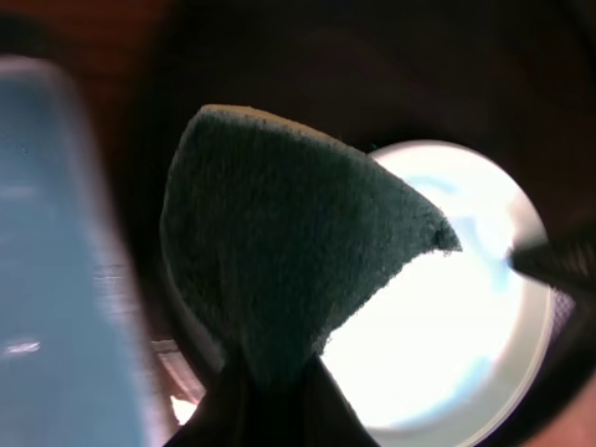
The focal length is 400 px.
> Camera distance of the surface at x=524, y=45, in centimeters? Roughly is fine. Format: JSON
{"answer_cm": 27}
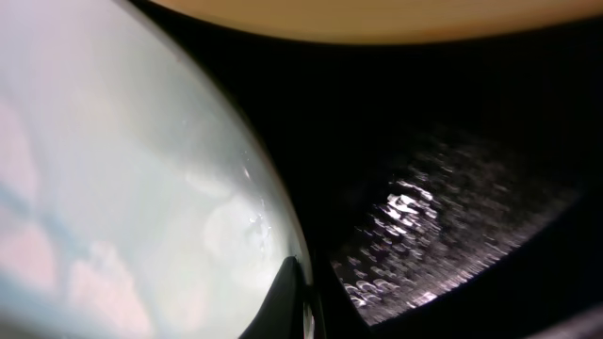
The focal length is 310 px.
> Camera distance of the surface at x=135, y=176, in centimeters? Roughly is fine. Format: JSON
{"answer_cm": 10}
